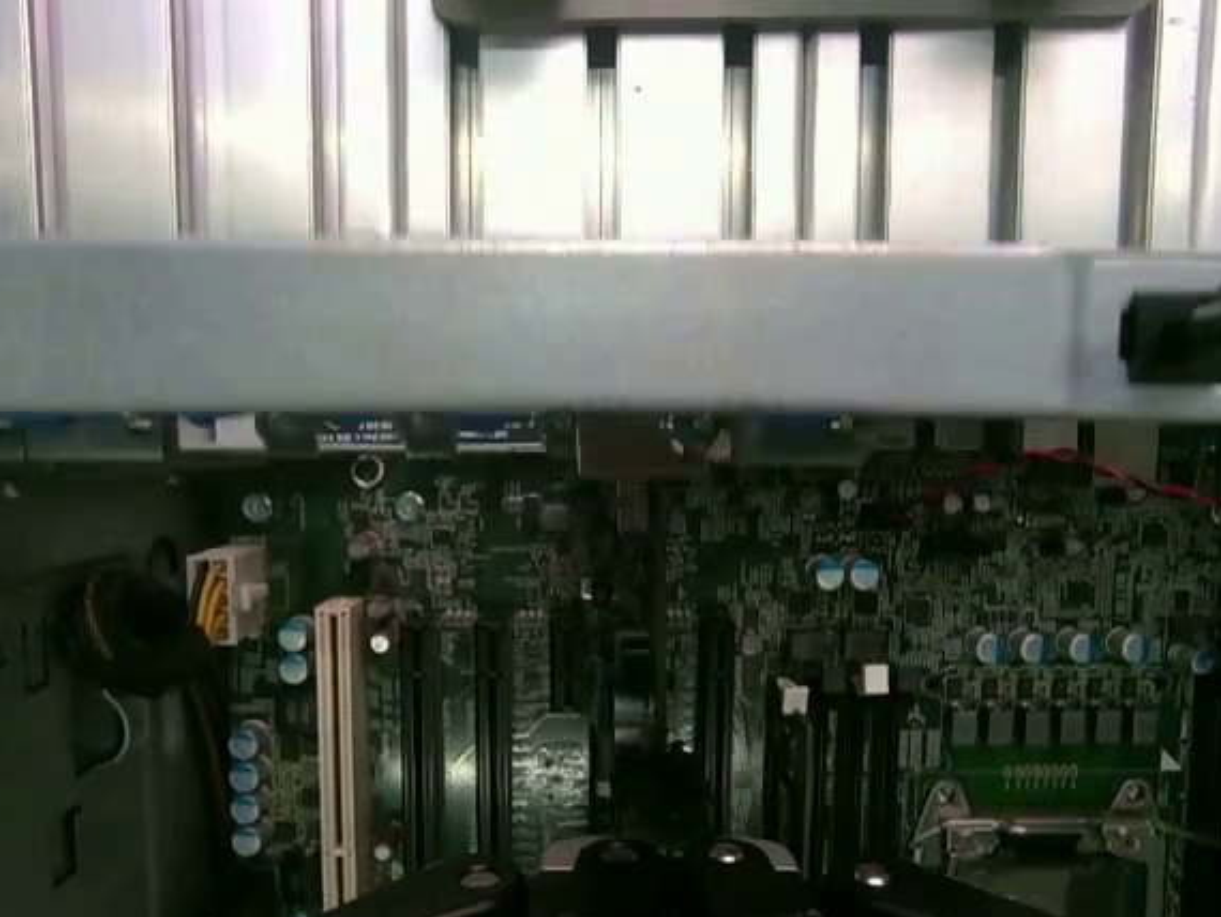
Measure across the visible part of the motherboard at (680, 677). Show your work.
True size ≈ 27.2 cm
Opposite edges: (233, 664), (1195, 692)
Size in pixels = √((1195 − 233)² + (692 − 664)²) = 962 px
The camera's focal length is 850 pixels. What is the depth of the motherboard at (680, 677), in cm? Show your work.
Depth = focal length × true size / size in pixels = 850 × 27.2 / 962 = 24.0 cm
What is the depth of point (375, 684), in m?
0.233
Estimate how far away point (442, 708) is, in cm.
23.4
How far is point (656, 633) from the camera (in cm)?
23.3
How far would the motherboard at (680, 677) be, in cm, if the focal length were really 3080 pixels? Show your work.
Depth = focal length × true size / size in pixels = 3080 × 27.2 / 962 = 87.1 cm
